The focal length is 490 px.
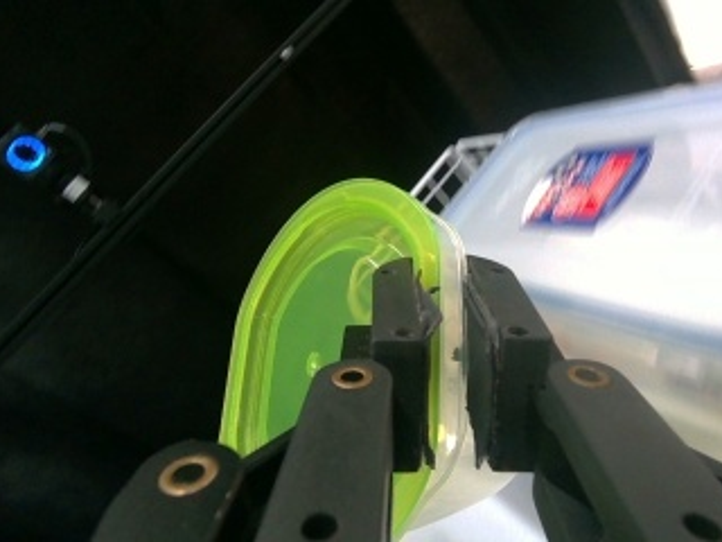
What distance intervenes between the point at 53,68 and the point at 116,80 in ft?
0.354

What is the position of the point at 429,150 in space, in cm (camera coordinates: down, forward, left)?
(-34.5, 138.9, -19.9)

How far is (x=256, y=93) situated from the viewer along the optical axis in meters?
1.144

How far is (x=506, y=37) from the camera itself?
53.56 inches

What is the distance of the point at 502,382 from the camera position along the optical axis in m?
0.076

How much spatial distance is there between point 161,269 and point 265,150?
37.1cm

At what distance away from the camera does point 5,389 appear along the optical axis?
3.475 feet

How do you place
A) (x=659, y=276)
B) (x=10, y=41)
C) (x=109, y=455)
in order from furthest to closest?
(x=109, y=455)
(x=10, y=41)
(x=659, y=276)

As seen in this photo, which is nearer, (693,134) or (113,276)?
(693,134)

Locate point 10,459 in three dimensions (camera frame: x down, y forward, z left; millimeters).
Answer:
(397, 1083, 736)

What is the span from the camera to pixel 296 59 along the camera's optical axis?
118.2 centimetres

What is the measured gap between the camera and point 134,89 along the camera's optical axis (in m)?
1.059

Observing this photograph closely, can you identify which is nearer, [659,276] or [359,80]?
[659,276]

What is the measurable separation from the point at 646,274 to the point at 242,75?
113.9cm

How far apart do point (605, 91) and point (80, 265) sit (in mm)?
1481

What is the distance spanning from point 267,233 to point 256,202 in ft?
0.274

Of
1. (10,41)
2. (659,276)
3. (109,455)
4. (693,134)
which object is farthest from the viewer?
(109,455)

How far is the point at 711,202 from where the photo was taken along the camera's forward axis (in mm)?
159

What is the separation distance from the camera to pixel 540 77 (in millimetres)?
1437

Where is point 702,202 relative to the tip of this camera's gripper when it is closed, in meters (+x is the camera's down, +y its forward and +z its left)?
(-0.030, 0.050, -0.102)

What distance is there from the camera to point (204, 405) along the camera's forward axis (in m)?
1.258

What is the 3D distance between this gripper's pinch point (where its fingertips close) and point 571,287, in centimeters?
9.3

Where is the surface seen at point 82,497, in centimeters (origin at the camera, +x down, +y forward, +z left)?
(51.9, 116.5, 63.5)

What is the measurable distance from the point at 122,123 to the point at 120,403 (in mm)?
628

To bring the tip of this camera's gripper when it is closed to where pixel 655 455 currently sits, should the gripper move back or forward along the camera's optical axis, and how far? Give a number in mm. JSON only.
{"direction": "back", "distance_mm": 58}

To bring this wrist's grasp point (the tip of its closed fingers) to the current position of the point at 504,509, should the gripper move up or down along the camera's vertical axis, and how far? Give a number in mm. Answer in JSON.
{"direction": "down", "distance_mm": 209}

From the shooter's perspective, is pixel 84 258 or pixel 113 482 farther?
pixel 113 482
